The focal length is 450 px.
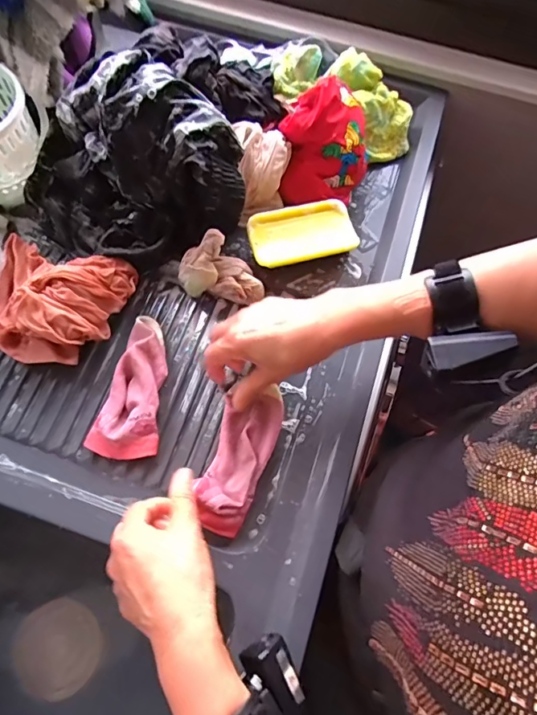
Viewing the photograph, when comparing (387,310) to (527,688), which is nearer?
(527,688)

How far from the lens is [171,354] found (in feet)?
1.602

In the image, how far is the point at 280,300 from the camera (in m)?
0.436

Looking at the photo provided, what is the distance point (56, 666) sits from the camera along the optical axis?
0.527 m

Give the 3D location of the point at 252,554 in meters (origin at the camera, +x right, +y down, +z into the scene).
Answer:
(-0.014, 0.180, 0.415)

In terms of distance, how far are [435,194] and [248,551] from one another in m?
1.041

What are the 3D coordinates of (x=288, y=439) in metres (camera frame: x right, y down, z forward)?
(0.021, 0.084, 0.461)

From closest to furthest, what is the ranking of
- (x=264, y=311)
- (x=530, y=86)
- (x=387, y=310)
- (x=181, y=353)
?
(x=387, y=310) < (x=264, y=311) < (x=181, y=353) < (x=530, y=86)

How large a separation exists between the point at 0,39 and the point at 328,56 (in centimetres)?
40.2

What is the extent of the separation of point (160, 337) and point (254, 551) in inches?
9.20

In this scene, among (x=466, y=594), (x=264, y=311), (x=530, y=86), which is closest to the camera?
(x=466, y=594)

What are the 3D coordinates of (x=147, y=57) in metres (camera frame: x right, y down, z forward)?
(-0.120, -0.298, 0.451)

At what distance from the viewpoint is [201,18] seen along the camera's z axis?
2.186ft

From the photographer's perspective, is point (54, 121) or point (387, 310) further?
point (54, 121)

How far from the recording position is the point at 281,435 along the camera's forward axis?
1.523 feet

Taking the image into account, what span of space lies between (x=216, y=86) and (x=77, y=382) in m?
0.350

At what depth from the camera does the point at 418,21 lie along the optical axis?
61.0cm

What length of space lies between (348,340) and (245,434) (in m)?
0.143

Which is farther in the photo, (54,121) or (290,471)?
(54,121)

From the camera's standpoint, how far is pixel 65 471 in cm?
44.9

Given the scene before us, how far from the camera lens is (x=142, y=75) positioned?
437 mm

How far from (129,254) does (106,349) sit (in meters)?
0.109

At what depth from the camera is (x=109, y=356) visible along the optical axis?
1.605 ft
